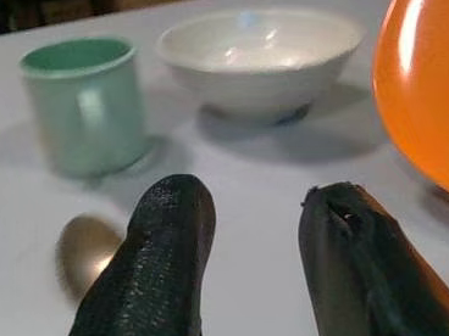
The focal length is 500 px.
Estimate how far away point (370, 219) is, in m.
0.077
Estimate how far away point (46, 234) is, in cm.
29.7
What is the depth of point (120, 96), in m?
0.329
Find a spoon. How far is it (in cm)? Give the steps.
Location: (87, 252)
Edge pixels: (59, 281), (105, 219)
Apparent size = √((105 - 59)² + (281 - 219)²) = 77 px
Real size ≈ 4.1 cm
Depth = focal length × real size / apparent size = 500 × 4.1 / 77 = 26.6 cm
